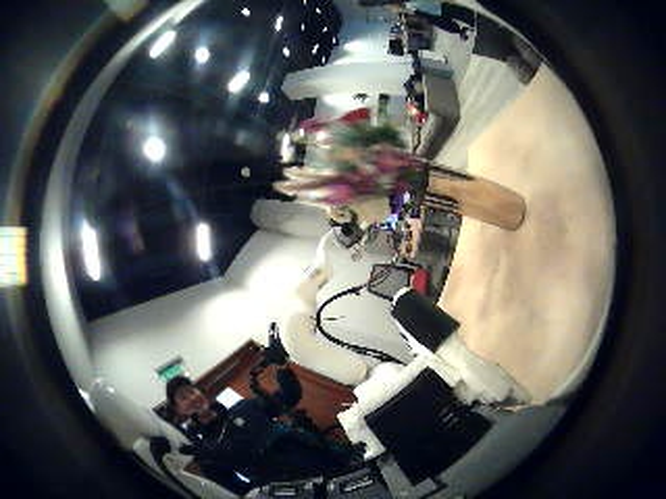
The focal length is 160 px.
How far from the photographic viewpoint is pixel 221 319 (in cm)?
172.5

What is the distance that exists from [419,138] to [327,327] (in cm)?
382.9

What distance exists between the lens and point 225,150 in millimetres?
2341

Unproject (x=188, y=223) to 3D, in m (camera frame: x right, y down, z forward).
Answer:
(-2.332, -0.369, 2.038)

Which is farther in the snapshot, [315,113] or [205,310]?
[315,113]

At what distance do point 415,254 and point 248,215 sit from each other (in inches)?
130.68

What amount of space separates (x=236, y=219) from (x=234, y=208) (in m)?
0.22

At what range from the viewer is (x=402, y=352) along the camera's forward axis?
1624mm

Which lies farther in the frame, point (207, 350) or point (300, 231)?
point (300, 231)

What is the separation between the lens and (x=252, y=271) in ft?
8.67

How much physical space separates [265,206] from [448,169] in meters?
3.32

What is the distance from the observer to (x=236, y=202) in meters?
2.88

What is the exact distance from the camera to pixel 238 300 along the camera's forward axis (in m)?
2.14

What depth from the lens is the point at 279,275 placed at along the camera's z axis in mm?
2541

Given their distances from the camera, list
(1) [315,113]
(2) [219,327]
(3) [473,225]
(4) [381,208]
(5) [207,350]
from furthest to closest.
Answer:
1. (1) [315,113]
2. (2) [219,327]
3. (5) [207,350]
4. (3) [473,225]
5. (4) [381,208]

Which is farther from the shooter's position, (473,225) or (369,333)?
(369,333)

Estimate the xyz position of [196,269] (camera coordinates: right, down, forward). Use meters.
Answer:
(-2.373, 0.422, 2.279)

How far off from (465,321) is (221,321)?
2.40 m

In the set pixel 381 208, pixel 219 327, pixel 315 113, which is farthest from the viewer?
pixel 315 113

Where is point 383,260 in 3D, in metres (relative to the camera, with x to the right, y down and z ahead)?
(0.917, 0.255, 2.558)

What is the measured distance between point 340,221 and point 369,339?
1.92m

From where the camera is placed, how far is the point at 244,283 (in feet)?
8.11

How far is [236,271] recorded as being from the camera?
266.6cm
